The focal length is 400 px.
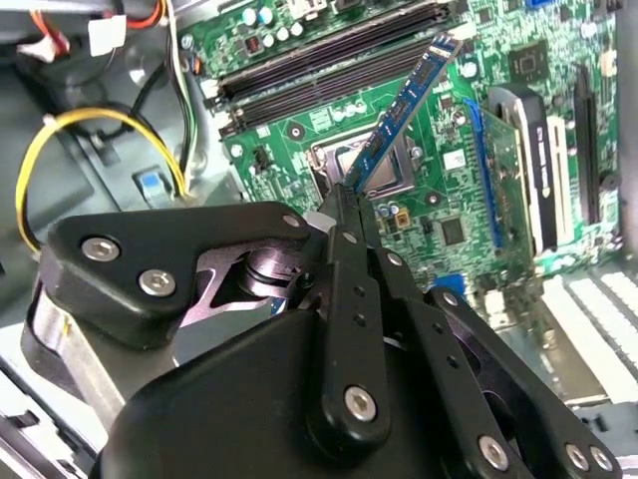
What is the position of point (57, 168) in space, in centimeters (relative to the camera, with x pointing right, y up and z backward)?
(-17.6, 4.6, -26.5)

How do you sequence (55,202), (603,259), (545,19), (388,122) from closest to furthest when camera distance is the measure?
(388,122)
(545,19)
(55,202)
(603,259)

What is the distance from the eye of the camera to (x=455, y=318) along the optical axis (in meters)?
0.114

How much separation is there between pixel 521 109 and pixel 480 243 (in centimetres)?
13.1

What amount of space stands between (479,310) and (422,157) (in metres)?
0.123

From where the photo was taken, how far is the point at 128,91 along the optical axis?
0.270 m

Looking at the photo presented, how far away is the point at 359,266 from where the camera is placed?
0.365 ft

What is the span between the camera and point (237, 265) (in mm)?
114

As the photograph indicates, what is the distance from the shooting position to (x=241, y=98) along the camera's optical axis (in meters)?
0.253

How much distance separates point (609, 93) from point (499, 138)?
91 mm

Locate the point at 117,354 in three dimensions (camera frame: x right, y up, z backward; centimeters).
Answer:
(-3.6, -2.1, -7.0)

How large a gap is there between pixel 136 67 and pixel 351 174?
178 mm

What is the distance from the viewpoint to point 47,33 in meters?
0.186

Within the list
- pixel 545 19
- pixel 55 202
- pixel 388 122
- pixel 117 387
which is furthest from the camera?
pixel 55 202

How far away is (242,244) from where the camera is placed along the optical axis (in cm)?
10.0

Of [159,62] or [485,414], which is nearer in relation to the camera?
[485,414]

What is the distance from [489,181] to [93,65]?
0.902 feet

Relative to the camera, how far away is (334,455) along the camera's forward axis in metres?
0.062

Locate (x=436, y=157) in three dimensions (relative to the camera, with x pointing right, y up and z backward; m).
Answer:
(0.080, 0.053, -0.266)

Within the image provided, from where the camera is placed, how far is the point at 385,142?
0.582ft

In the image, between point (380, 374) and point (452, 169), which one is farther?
point (452, 169)

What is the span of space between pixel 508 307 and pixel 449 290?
0.623ft

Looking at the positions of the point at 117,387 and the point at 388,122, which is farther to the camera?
the point at 388,122
